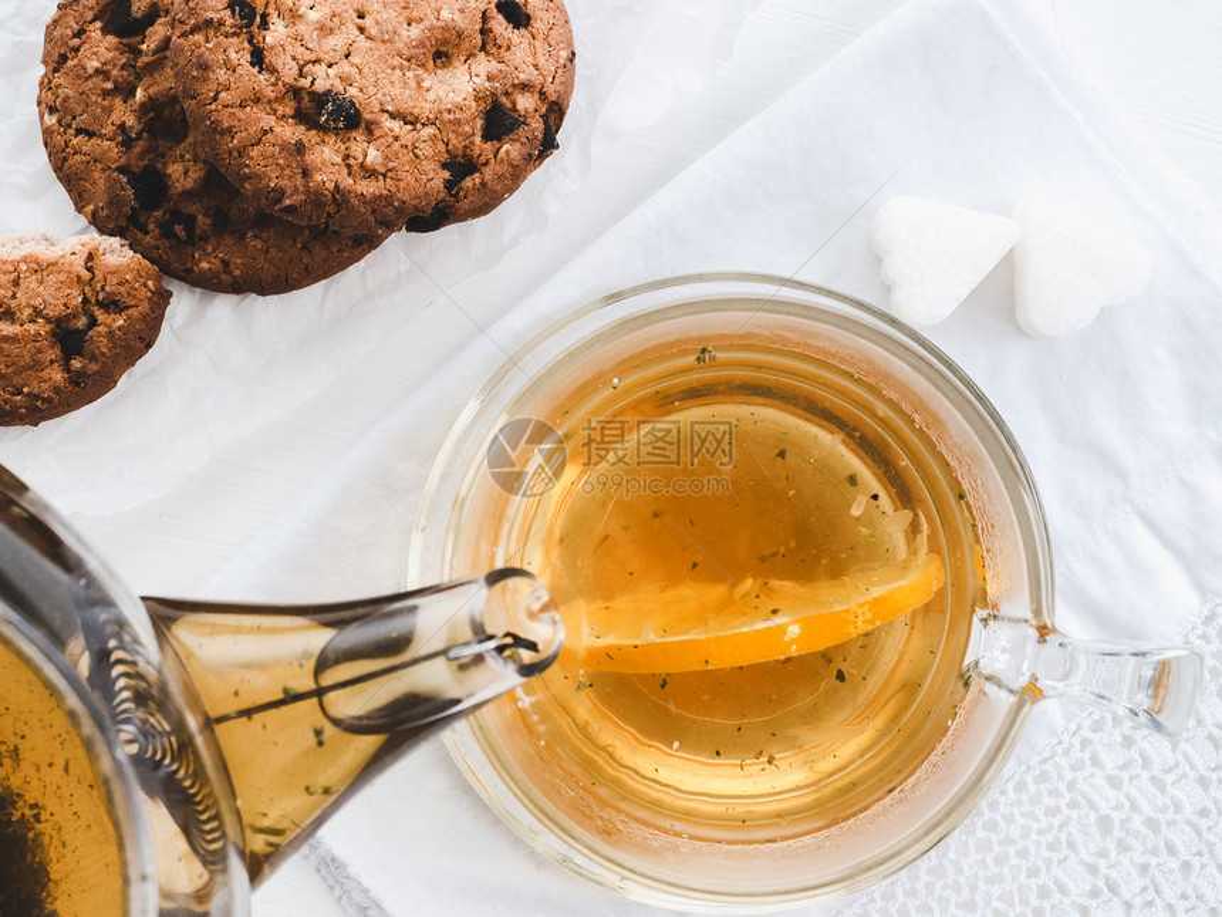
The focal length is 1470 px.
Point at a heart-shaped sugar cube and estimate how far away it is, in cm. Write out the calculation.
Pixel: (935, 253)
Opposite edges: (883, 273), (1018, 225)
Size in the image = √((1018 − 883)² + (273 − 225)²) = 143 px
True size ≈ 2.2 cm
Depth = focal length × true size ÷ size in the image = 1470 × 2.2 ÷ 143 = 22.6 cm
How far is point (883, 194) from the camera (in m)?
0.233
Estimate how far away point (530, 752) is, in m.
0.224
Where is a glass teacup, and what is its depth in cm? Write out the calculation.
Pixel: (797, 582)
Opposite edges: (485, 388), (996, 775)
Size in the image = √((996 − 485)² + (775 − 388)²) = 641 px
True size ≈ 9.8 cm
Depth = focal length × true size ÷ size in the image = 1470 × 9.8 ÷ 641 = 22.5 cm
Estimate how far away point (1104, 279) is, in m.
0.229
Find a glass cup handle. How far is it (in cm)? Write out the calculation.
Pixel: (1093, 673)
Opposite edges: (979, 647), (1198, 693)
Size in the image = √((1198 − 979)² + (693 − 647)²) = 224 px
True size ≈ 3.0 cm
Depth = focal length × true size ÷ size in the image = 1470 × 3.0 ÷ 224 = 19.7 cm
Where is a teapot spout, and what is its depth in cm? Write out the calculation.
Pixel: (348, 685)
Opposite edges: (215, 734), (556, 612)
Size in the image = √((556 − 215)² + (734 − 612)²) = 362 px
True size ≈ 4.4 cm
Depth = focal length × true size ÷ size in the image = 1470 × 4.4 ÷ 362 = 17.9 cm
